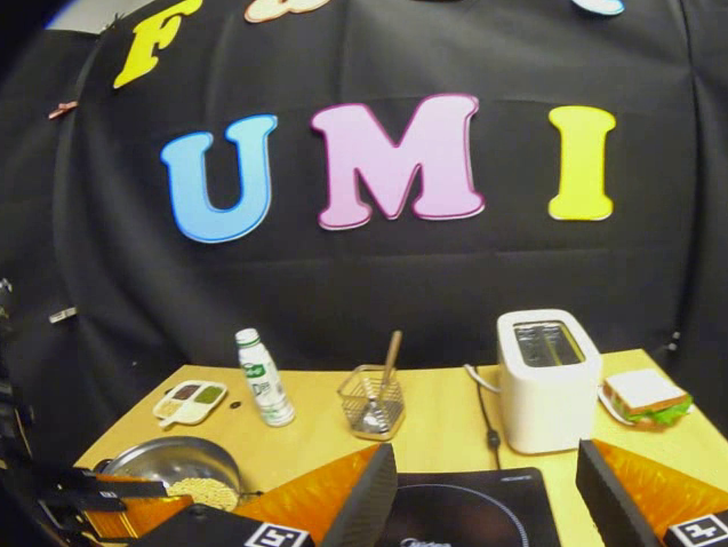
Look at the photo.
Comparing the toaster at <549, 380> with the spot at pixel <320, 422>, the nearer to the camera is the toaster at <549, 380>.
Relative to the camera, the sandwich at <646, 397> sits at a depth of 0.39 m.
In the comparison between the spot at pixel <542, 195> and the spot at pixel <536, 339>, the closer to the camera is the spot at pixel <536, 339>.
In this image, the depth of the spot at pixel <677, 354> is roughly 0.76 m.
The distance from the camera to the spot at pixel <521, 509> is 0.29 m.
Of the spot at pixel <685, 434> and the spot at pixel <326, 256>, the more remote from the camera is the spot at pixel <326, 256>.
